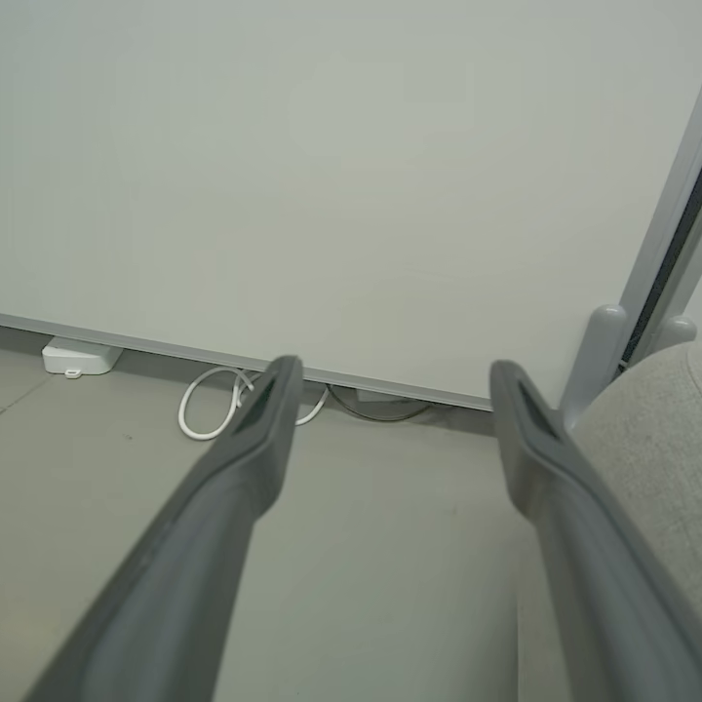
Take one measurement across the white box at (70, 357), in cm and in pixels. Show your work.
Physical span ≈ 10.1 cm
Endpoints: (42, 353), (113, 365)
Apparent span = sqrt((113 - 42)^2 + (365 - 353)^2) = 72 px
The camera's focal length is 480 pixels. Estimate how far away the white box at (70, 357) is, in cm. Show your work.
Distance from the camera = focal length * physical span / apparent span = 480 * 10.1 / 72 = 67.3 cm
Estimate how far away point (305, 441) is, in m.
0.651
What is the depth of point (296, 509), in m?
0.554
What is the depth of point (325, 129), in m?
0.497
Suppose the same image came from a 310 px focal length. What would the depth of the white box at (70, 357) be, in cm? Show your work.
Distance from the camera = focal length * physical span / apparent span = 310 * 10.1 / 72 = 43.5 cm
